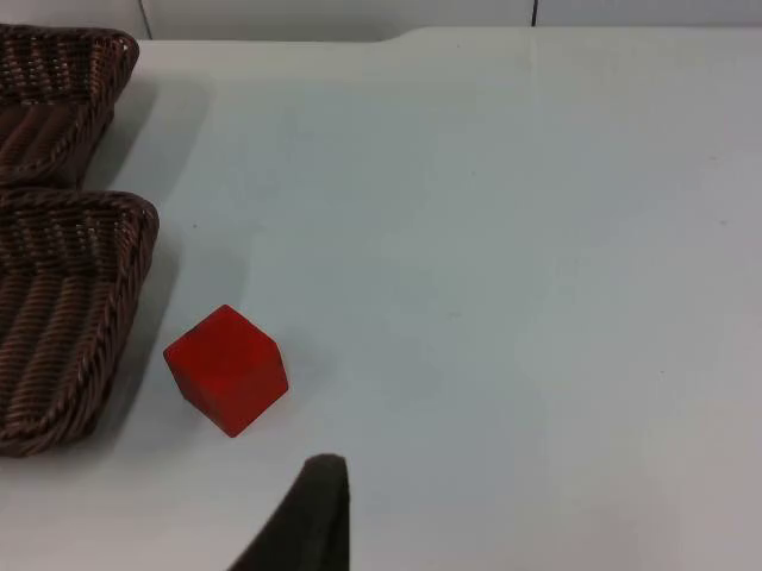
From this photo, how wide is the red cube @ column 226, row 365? About 6.3 centimeters, judging by the image.
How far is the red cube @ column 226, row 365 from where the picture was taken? Approximately 41.3 centimeters.
